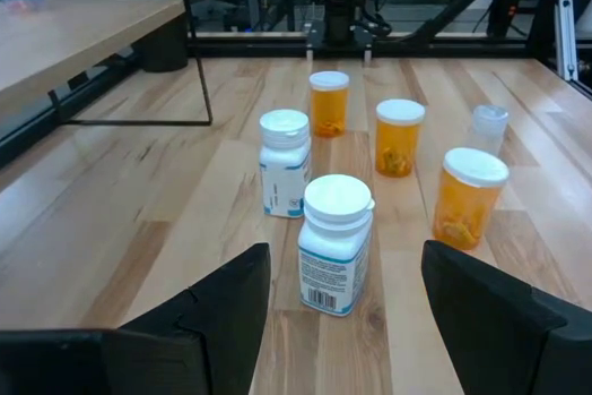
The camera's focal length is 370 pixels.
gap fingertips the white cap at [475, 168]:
18.5 centimeters.
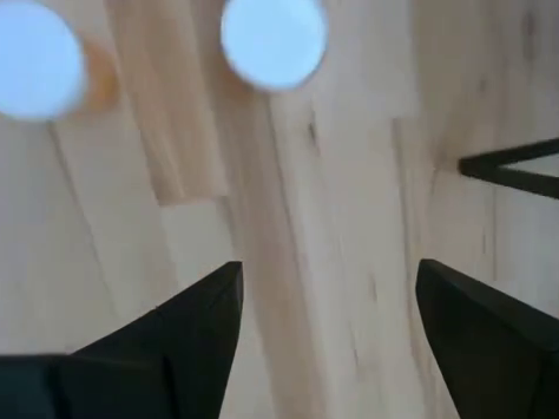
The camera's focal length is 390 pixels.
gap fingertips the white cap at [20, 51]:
14.5 centimeters.
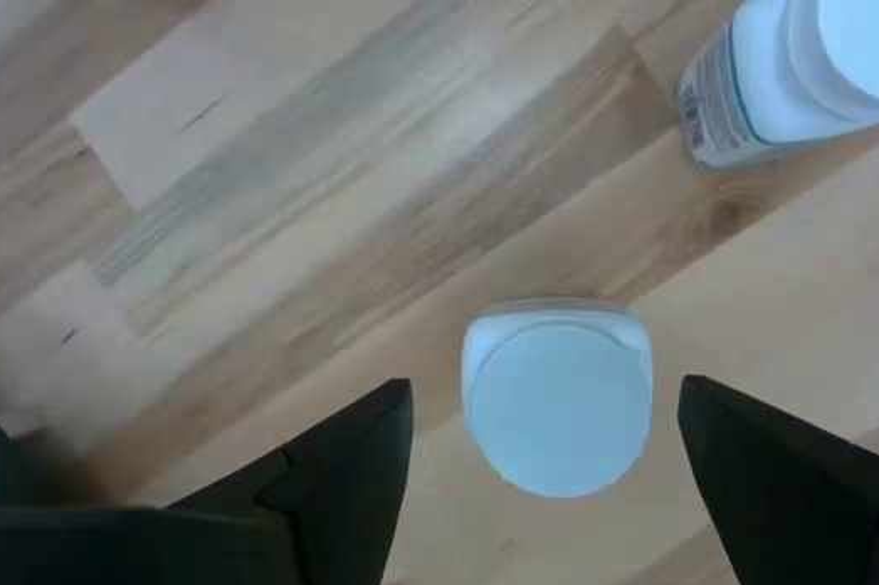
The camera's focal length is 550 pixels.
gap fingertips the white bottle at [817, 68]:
9.0 centimeters.
